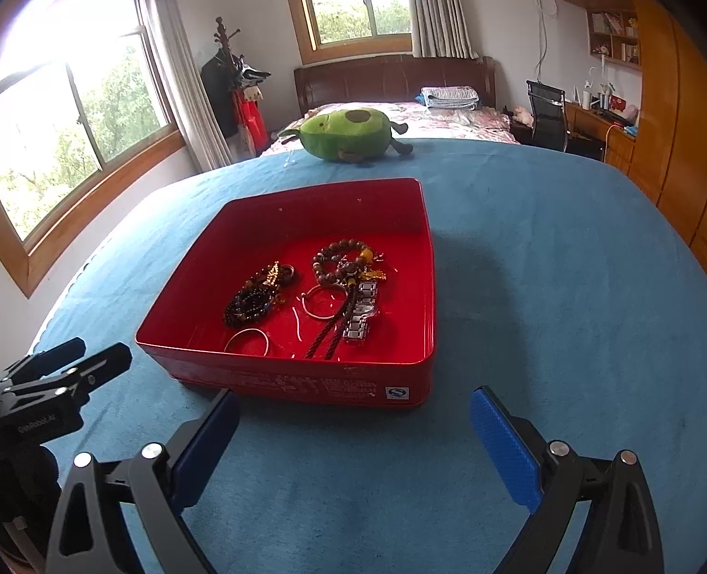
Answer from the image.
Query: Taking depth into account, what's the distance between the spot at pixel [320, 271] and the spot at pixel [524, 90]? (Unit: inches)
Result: Approximately 115.3 inches.
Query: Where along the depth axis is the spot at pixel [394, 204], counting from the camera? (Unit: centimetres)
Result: Close to 32.7 centimetres.
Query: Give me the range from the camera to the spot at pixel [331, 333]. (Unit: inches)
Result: That's 10.1 inches.
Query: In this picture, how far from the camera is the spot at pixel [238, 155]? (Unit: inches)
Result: Depth: 83.7 inches.
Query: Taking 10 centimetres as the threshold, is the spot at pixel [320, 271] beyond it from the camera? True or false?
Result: true
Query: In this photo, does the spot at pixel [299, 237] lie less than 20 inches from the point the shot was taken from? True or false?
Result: true
